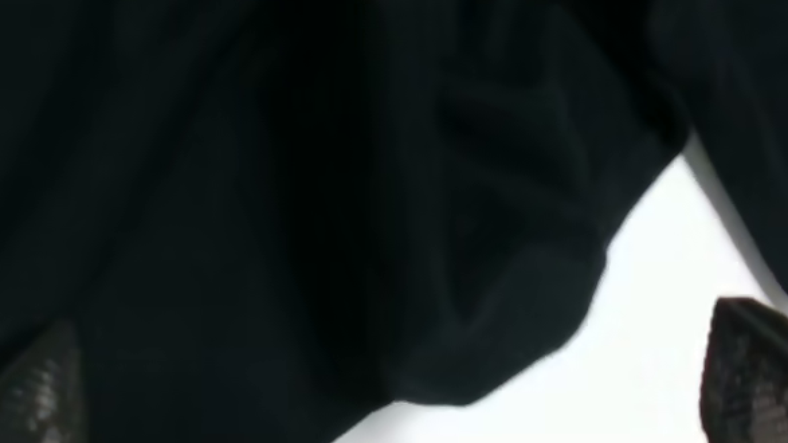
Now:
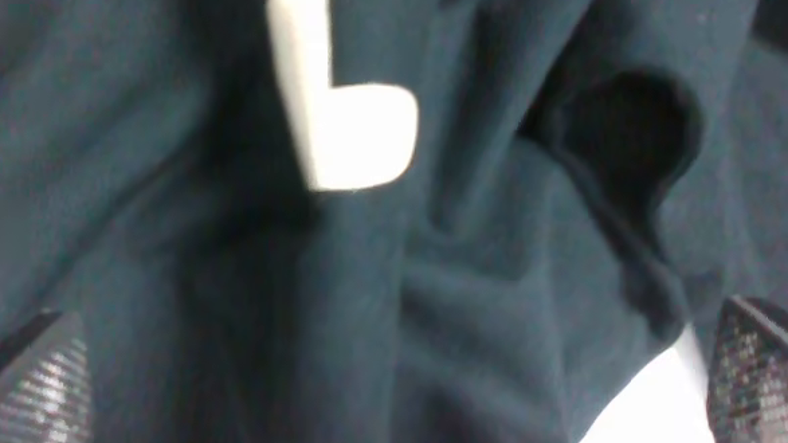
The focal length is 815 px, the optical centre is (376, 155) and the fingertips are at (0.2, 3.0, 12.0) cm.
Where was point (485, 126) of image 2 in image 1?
out of view
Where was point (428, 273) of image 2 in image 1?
[461, 84]
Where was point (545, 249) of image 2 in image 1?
[556, 66]
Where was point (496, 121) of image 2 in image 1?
out of view
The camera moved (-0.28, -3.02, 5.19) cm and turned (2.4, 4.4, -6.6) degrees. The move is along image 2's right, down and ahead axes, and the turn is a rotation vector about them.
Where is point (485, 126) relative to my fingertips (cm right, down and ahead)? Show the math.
In image 1: out of view, so can't triangulate
Depth: about 18.6 cm
Right of the camera = (x - centre x) * depth / focal length = (485 - 376) * 18.6 / 815 = 2.5 cm
Down from the camera = (y - centre y) * depth / focal length = (126 - 155) * 18.6 / 815 = -0.7 cm
Offset = (right, down, depth) - fingertips = (2.5, -0.7, 18.6) - (0.2, 3.0, 12.0) = (2.3, -3.7, 6.6) cm
Would closing now pinch that exact spot? no
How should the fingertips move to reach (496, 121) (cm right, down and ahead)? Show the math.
In image 1: out of view, so can't triangulate
Depth: about 18.5 cm
Right of the camera = (x - centre x) * depth / focal length = (496 - 376) * 18.5 / 815 = 2.7 cm
Down from the camera = (y - centre y) * depth / focal length = (121 - 155) * 18.5 / 815 = -0.8 cm
Offset = (right, down, depth) - fingertips = (2.7, -0.8, 18.5) - (0.2, 3.0, 12.0) = (2.5, -3.8, 6.5) cm
Would closing now pinch that exact spot? no
